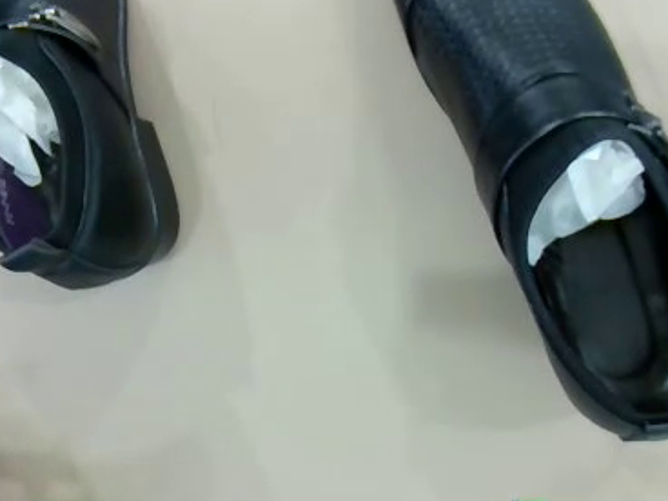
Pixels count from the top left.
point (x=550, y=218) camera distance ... 23.9 centimeters
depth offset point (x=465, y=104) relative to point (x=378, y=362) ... -7.2 centimeters
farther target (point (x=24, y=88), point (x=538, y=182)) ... point (x=24, y=88)
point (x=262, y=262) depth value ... 34.3 centimeters
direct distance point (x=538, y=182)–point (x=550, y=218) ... 2.6 centimeters
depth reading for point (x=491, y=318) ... 31.9 centimeters
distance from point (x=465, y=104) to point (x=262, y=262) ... 13.8 centimeters
